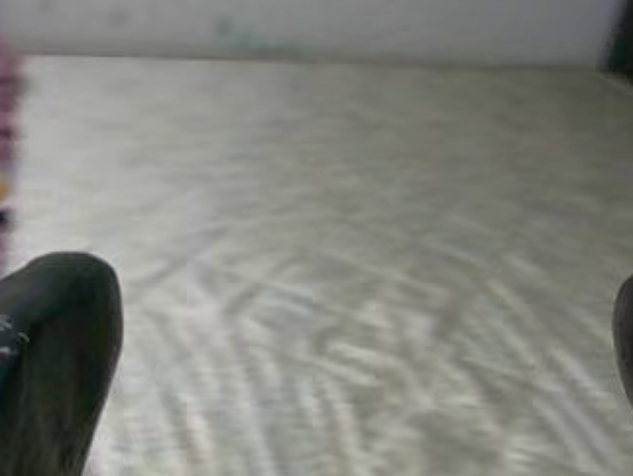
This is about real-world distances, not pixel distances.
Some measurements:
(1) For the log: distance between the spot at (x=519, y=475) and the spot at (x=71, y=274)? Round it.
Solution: 61 centimeters
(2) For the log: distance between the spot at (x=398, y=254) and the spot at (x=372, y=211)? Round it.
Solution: 10 centimeters
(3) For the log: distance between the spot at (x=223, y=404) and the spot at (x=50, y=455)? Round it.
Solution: 60 centimeters
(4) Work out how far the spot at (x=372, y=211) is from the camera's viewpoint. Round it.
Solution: 99 centimeters
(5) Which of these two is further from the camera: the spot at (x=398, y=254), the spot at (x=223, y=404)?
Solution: the spot at (x=398, y=254)
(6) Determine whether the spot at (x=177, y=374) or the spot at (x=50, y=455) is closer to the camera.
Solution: the spot at (x=50, y=455)
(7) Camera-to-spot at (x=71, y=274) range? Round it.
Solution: 9 centimeters
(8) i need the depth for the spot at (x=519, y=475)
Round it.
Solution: 64 centimeters
